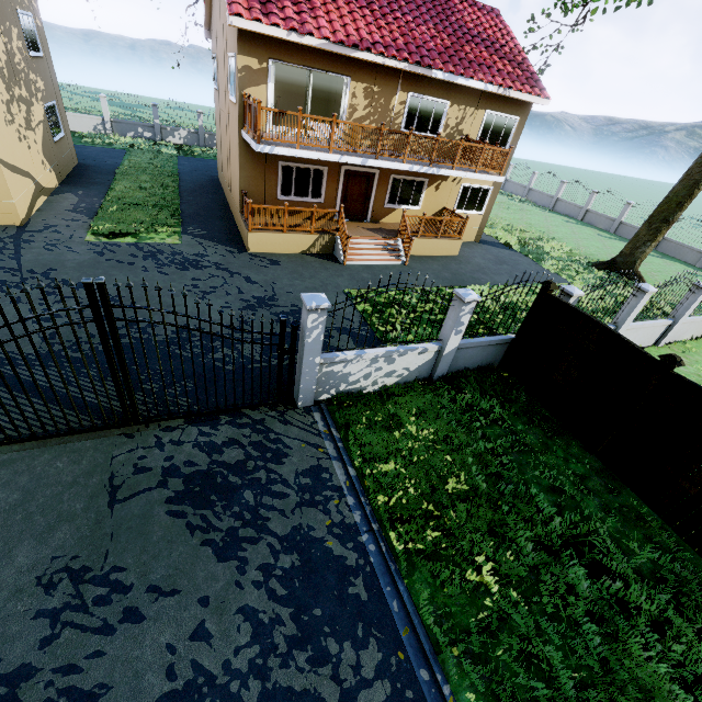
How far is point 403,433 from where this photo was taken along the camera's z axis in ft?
23.3

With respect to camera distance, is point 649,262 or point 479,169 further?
point 649,262

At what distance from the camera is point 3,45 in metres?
12.0

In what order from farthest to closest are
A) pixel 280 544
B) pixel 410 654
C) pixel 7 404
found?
pixel 7 404, pixel 280 544, pixel 410 654

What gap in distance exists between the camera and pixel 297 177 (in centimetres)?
1432

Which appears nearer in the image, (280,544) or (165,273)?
(280,544)

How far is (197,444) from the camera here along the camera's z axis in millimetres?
6262

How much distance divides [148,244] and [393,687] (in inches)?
543

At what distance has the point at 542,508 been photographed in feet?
20.4

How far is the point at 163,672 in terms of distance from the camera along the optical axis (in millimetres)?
3881

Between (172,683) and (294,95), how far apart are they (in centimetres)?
2172

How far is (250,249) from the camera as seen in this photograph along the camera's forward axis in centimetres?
1335

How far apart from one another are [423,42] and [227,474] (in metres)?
16.8

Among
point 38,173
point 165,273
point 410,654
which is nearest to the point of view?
point 410,654

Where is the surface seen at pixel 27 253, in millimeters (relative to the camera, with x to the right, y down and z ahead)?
(-9742, -2928, 10586)

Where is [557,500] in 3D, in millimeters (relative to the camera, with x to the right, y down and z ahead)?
(3771, 2731, 6402)

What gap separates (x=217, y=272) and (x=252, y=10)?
25.9 feet

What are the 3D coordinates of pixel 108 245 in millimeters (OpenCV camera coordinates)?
(-8252, -3595, 11922)

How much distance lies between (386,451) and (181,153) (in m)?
27.7

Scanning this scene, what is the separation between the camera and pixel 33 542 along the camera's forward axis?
4.66 meters

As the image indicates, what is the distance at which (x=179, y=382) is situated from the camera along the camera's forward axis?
7449 mm

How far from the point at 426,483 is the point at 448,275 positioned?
10629mm

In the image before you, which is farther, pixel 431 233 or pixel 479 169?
pixel 431 233
